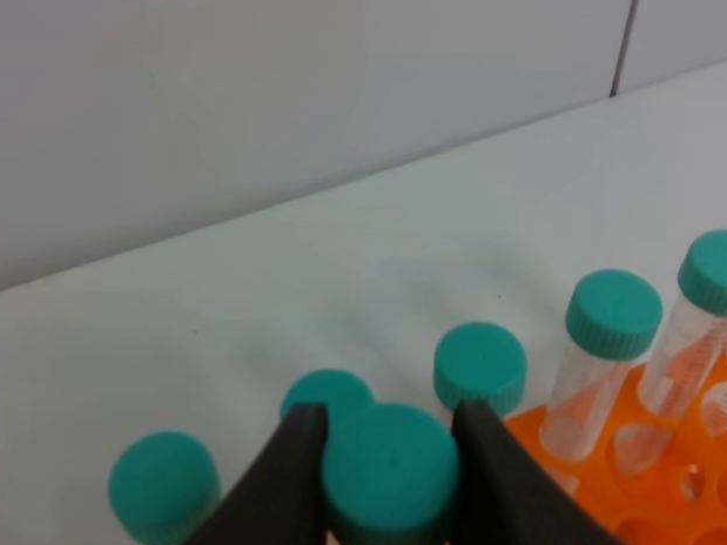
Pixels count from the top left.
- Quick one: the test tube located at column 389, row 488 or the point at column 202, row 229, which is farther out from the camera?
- The point at column 202, row 229
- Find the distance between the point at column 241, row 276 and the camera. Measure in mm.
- Approximately 355 mm
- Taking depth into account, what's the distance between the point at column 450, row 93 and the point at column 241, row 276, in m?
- Approximately 0.161 m
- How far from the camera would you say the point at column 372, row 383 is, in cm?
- Approximately 31.0 cm
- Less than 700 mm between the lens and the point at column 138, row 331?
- Yes
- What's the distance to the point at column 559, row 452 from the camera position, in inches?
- Approximately 9.1 in
